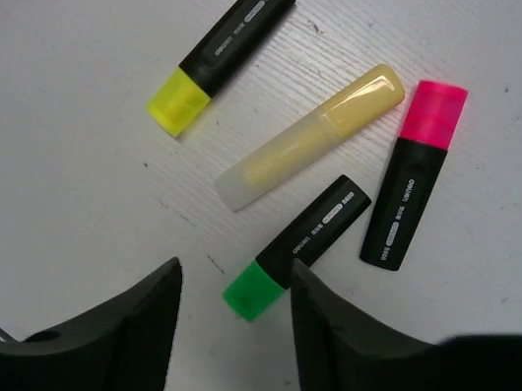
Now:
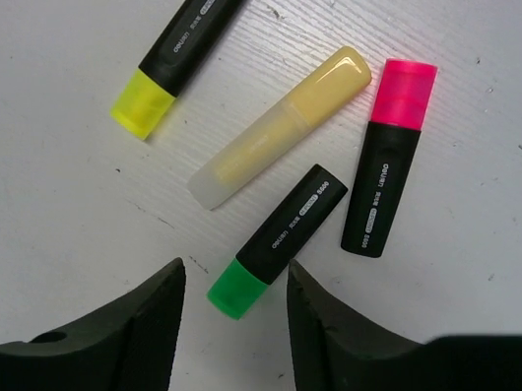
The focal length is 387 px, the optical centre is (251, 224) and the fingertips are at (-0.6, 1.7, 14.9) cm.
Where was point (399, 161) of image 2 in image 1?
[424, 178]
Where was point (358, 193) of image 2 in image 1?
[381, 206]
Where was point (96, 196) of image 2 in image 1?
[120, 188]
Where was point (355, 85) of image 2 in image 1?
[387, 101]
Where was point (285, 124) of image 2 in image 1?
[317, 133]
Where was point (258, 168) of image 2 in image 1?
[285, 174]
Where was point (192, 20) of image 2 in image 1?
[236, 26]
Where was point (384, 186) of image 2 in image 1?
[408, 201]
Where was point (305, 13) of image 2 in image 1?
[344, 30]
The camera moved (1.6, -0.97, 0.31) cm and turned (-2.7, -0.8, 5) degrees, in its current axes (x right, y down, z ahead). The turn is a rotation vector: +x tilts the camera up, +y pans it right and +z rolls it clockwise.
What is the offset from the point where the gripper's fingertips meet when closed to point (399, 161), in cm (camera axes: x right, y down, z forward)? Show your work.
Same point in image 1: (424, 178)
Lens distortion: small
With the camera's turn undone = (424, 178) rotated by (2.7, 0.8, -5) degrees = (426, 144)
Shift in x = 426 - 399 = 27 px
Pixels from centre = 426 - 251 = 175 px
Depth = (focal length * move right - pixels from centre * move ahead) / shift = (387 * 1.6 - 175 * 0.31) / 27 = (619.2 - 54.25) / 27 = 564.95 / 27 = 20.9 cm
Right of the camera = (x - centre x) * depth / focal length = (399 - 251) * 20.9 / 387 = 8.0 cm
Down from the camera = (y - centre y) * depth / focal length = (161 - 224) * 20.9 / 387 = -3.4 cm
From the fingertips = (right, down, depth) - fingertips = (8.0, -3.4, 20.9) - (-0.6, 1.7, 14.9) = (8.6, -5.1, 6.0) cm
Between the fingers? no
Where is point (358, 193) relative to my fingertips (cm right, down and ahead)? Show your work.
Same point in image 1: (381, 206)
Lens distortion: small
With the camera's turn undone = (381, 206) rotated by (2.7, 0.8, -5) degrees = (385, 176)
Shift in x = 385 - 358 = 27 px
Pixels from centre = 385 - 251 = 134 px
Depth = (focal length * move right - pixels from centre * move ahead) / shift = (387 * 1.6 - 134 * 0.31) / 27 = (619.2 - 41.54) / 27 = 577.66 / 27 = 21.4 cm
Right of the camera = (x - centre x) * depth / focal length = (358 - 251) * 21.4 / 387 = 5.9 cm
Down from the camera = (y - centre y) * depth / focal length = (193 - 224) * 21.4 / 387 = -1.7 cm
From the fingertips = (right, down, depth) - fingertips = (5.9, -1.7, 21.4) - (-0.6, 1.7, 14.9) = (6.5, -3.4, 6.5) cm
Between the fingers? no
